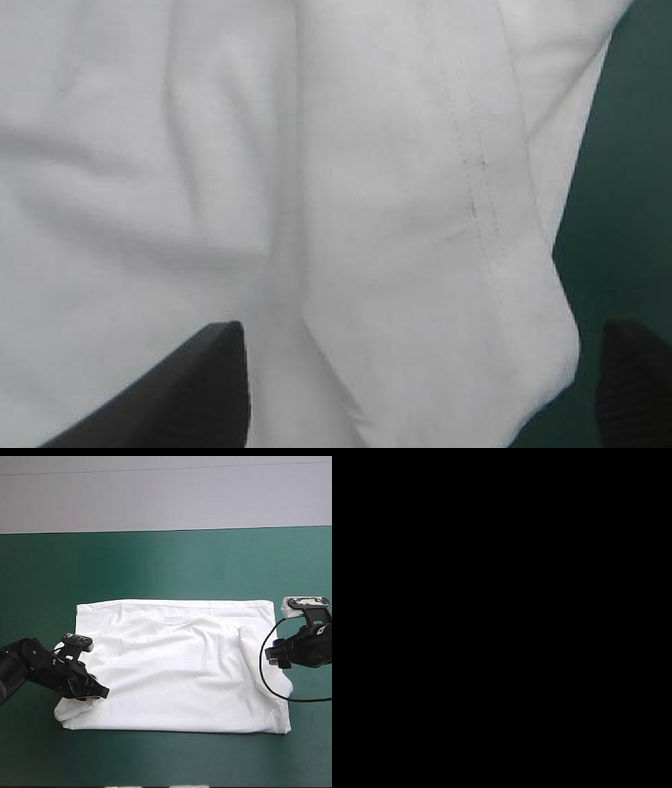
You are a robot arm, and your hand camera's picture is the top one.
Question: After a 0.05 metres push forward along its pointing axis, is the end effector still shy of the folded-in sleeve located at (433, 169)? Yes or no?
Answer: Yes.

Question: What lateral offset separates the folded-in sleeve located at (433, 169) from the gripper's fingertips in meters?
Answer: Right: 0.006 metres.

